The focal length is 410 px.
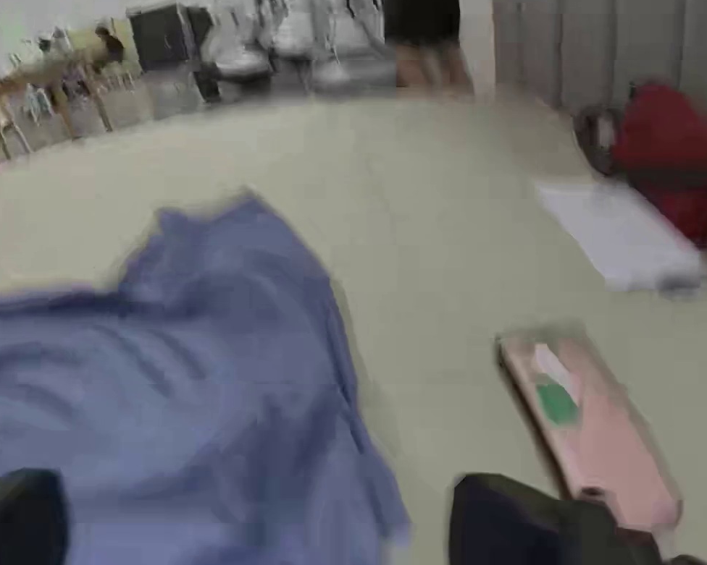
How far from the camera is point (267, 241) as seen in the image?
1.353 feet

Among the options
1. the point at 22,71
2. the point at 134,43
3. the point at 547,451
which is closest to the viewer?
the point at 547,451

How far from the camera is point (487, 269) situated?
39.4cm

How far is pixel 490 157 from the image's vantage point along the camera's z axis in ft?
2.068

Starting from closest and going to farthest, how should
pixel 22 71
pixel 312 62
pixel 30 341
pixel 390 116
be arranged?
1. pixel 30 341
2. pixel 390 116
3. pixel 22 71
4. pixel 312 62

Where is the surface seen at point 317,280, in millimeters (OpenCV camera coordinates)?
(-32, -2, 372)

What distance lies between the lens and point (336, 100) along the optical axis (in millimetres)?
1024

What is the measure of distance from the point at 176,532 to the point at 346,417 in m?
0.129

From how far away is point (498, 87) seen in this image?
102.8cm

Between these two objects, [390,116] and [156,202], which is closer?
[156,202]

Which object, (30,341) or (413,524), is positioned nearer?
(413,524)

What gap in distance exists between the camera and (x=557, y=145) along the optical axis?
0.677m

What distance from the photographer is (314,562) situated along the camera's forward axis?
0.612ft

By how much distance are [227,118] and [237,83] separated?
2815mm

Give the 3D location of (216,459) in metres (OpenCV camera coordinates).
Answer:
(-0.081, 0.111, 0.230)

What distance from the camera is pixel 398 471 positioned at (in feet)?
0.770

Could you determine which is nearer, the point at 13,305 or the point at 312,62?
the point at 13,305

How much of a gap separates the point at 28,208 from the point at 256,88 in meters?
3.289

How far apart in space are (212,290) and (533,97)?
2.907ft

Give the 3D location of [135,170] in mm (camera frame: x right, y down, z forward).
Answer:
(-398, -216, 673)

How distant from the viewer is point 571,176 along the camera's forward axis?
0.567 meters

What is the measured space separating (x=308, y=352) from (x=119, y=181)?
0.556 metres

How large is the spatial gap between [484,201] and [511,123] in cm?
39.3
